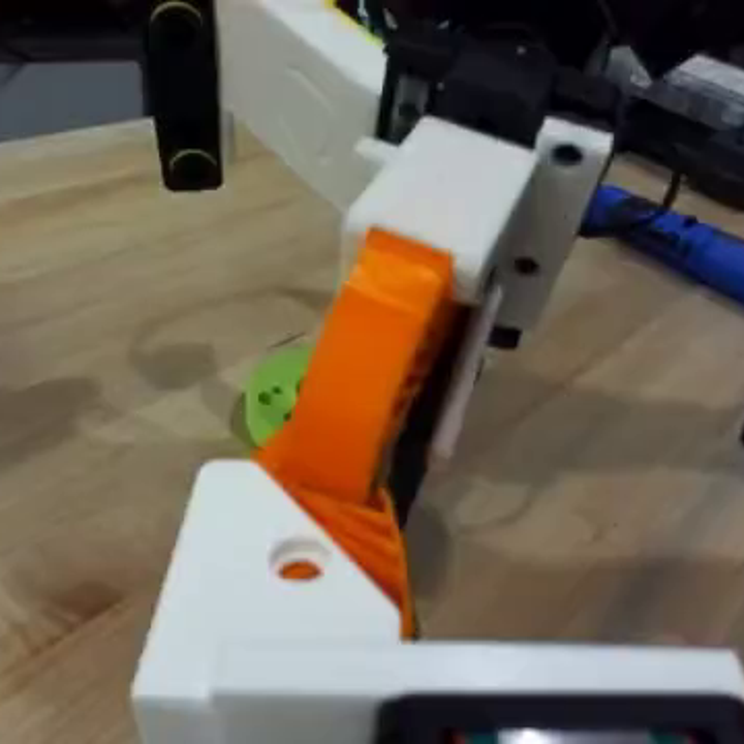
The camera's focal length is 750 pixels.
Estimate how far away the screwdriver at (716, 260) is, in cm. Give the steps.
Physical size ≈ 4.4 cm
Opposite edges: (705, 285), (728, 233)
Size in pixels = √((728 − 705)² + (285 − 233)²) = 57 px
Depth = focal length × physical size ÷ size in pixels = 750 × 4.4 ÷ 57 = 57.9 cm
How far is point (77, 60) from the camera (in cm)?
153.9
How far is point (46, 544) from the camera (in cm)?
31.8
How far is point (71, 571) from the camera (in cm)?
31.1
